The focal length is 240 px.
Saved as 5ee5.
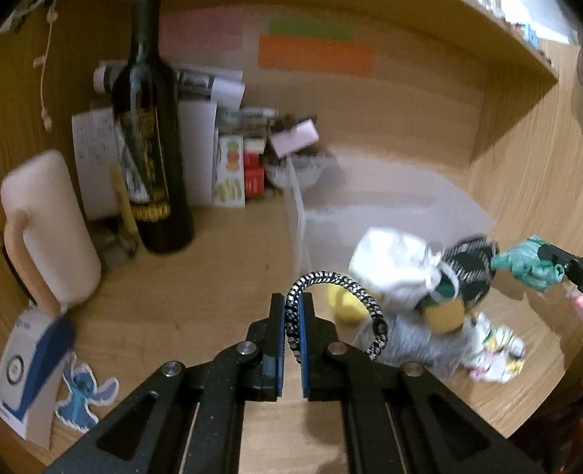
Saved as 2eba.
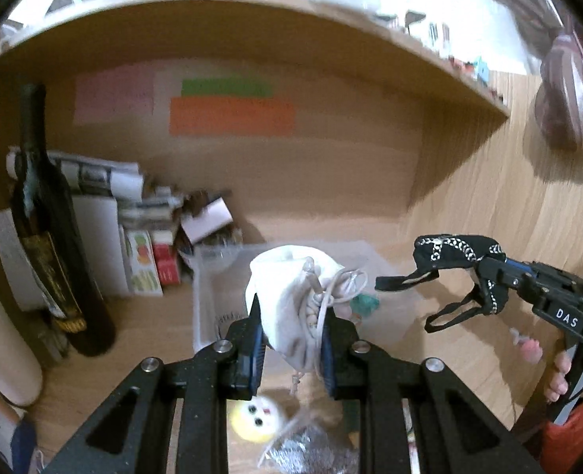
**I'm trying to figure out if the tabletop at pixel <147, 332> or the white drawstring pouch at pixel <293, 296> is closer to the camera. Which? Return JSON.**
{"estimate": "white drawstring pouch"}

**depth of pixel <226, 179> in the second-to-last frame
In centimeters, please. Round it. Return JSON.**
{"estimate_cm": 33}

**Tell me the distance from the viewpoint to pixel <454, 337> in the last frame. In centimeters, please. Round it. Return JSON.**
{"estimate_cm": 29}

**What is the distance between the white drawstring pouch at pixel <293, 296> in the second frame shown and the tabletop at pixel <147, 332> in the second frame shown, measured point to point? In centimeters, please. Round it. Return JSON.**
{"estimate_cm": 26}

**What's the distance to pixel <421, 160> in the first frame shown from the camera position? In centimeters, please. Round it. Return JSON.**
{"estimate_cm": 47}

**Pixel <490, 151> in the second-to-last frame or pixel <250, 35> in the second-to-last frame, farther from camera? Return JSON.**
{"estimate": "pixel <490, 151> in the second-to-last frame"}

